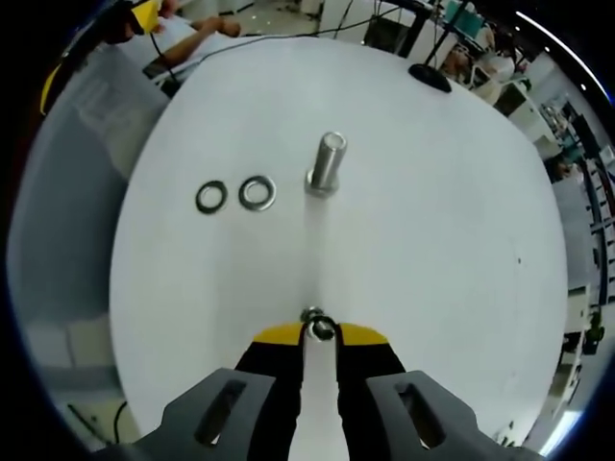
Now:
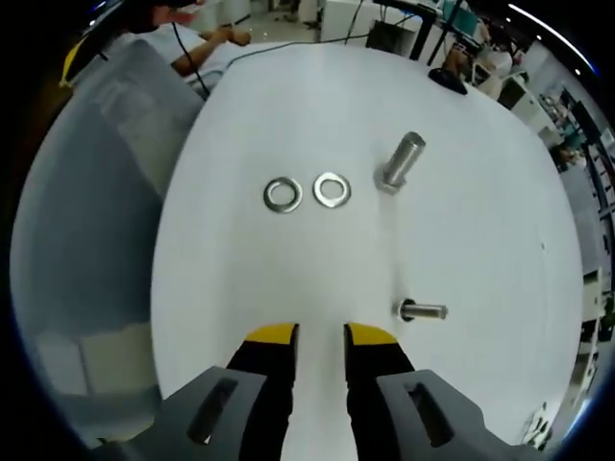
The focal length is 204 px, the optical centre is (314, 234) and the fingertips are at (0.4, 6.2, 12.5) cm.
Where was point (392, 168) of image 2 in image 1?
[317, 172]
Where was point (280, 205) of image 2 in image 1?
[209, 207]
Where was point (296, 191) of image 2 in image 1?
[224, 194]
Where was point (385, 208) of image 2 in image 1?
[313, 213]
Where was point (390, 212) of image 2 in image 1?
[319, 217]
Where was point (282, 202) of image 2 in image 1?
[210, 205]
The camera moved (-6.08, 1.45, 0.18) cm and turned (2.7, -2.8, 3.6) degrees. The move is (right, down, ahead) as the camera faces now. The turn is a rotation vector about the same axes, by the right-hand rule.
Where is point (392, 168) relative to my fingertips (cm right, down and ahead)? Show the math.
In image 1: (317, 172)
Lens distortion: too large to triangulate
Depth ≈ 16.4 cm
Right of the camera ≈ 6.9 cm
Down from the camera ≈ -5.9 cm
Offset = (right, down, depth) - fingertips = (6.9, -5.9, 16.4) - (0.4, 6.2, 12.5) = (6.5, -12.1, 3.9) cm
Between the fingers? no
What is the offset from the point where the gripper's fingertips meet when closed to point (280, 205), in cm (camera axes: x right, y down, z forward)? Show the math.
In image 1: (209, 207)
Lens distortion: too large to triangulate
Depth ≈ 17.5 cm
Right of the camera = (x - centre x) * depth / focal length = (280 - 314) * 17.5 / 204 = -2.9 cm
Down from the camera = (y - centre y) * depth / focal length = (205 - 234) * 17.5 / 204 = -2.5 cm
Offset = (right, down, depth) - fingertips = (-2.9, -2.5, 17.5) - (0.4, 6.2, 12.5) = (-3.3, -8.7, 5.0) cm
Between the fingers? no
